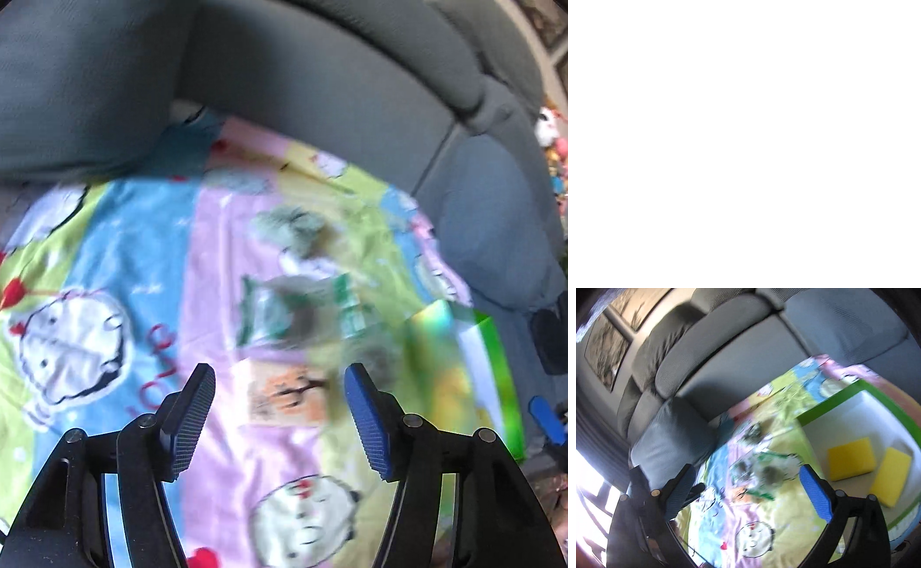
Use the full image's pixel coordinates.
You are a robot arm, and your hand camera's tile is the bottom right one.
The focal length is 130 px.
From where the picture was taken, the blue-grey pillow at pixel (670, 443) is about 20.4 in away.
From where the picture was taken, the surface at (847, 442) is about 8.6 in away.
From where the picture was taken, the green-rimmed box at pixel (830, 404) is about 9.6 in away.
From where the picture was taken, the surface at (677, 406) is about 21.3 in away.
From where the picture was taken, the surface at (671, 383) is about 22.1 in away.
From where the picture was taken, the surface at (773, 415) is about 18.1 in away.
